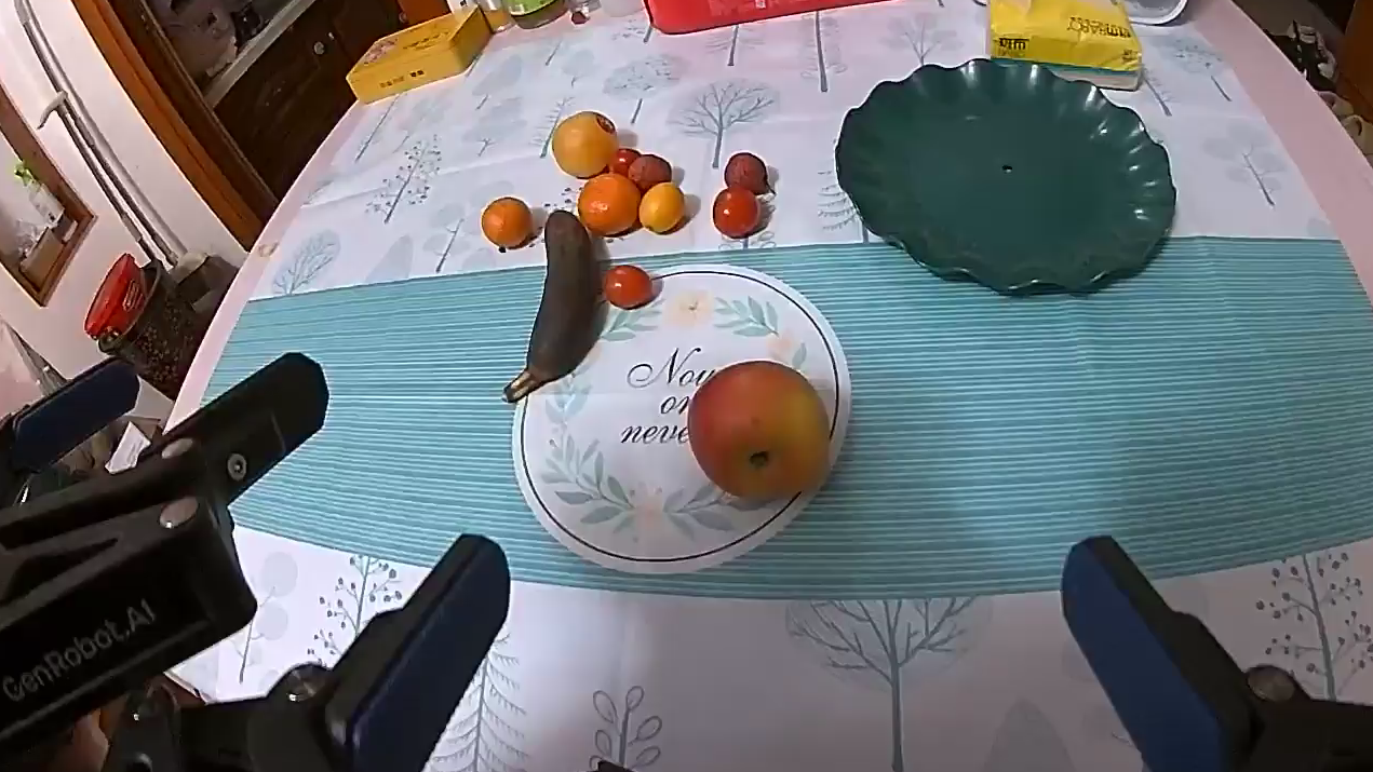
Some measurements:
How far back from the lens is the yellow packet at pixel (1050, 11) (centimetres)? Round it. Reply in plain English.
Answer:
Relative to the camera, the yellow packet at pixel (1050, 11) sits at a depth of 47 centimetres.
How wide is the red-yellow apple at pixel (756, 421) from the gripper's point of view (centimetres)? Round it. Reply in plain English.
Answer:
A gripper closing on the red-yellow apple at pixel (756, 421) needs an opening of about 7 centimetres.
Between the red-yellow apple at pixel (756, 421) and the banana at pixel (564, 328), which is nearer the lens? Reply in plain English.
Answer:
For the banana at pixel (564, 328) versus the red-yellow apple at pixel (756, 421), closer to the camera is the red-yellow apple.
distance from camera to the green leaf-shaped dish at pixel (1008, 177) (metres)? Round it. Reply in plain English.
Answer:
In camera coordinates, the green leaf-shaped dish at pixel (1008, 177) has a depth of 0.44 metres.
